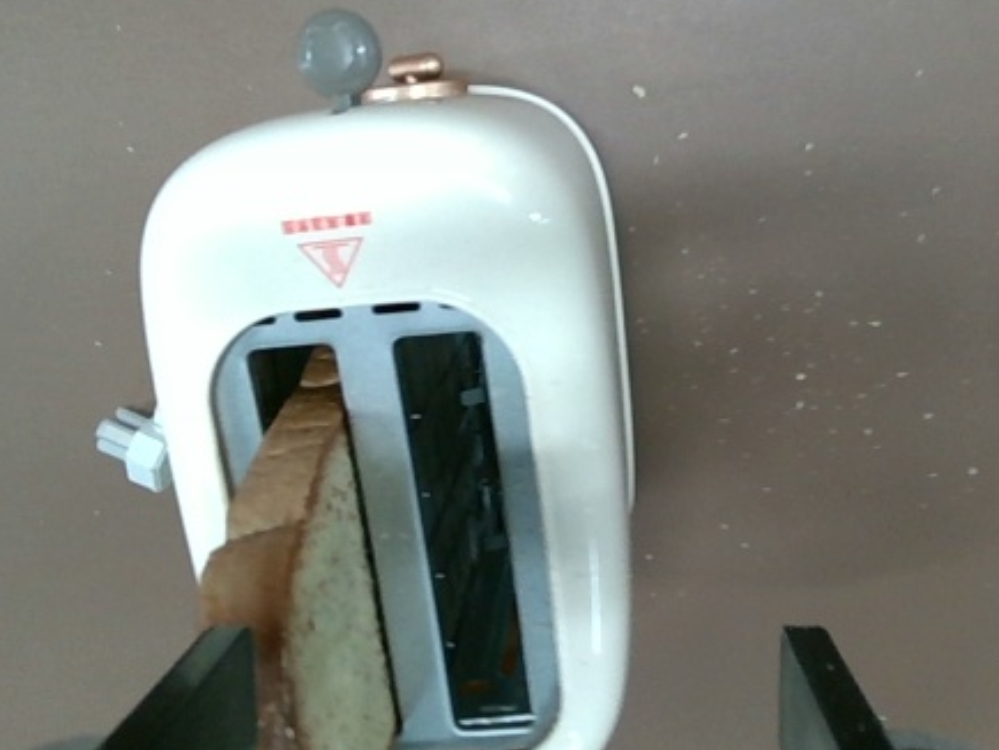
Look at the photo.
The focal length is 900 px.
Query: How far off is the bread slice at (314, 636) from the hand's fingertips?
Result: Approximately 72 mm.
